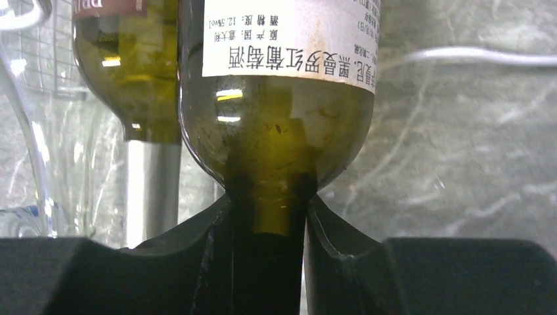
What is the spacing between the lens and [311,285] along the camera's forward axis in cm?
9.9

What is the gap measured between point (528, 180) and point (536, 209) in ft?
0.043

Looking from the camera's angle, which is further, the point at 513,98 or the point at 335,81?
the point at 513,98

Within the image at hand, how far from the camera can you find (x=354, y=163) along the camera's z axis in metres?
0.156

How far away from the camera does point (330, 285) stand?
0.059 metres

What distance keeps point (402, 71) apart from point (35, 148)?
34.7cm

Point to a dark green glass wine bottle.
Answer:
(276, 131)

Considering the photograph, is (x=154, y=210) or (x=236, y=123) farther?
(x=154, y=210)

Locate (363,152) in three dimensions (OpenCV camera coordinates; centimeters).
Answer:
(4.3, -0.2, 15.4)

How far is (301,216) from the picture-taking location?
11.0cm

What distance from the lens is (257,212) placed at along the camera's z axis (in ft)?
0.335

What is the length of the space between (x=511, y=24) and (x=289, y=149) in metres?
0.121

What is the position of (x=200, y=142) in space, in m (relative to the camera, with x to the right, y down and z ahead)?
(-0.028, -0.005, 0.095)

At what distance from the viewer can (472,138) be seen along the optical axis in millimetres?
133

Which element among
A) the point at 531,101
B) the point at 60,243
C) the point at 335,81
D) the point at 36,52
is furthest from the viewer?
the point at 36,52

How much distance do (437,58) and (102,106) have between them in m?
0.254

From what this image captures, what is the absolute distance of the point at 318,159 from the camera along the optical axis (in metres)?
0.094

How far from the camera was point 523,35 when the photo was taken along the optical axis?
12.5 centimetres
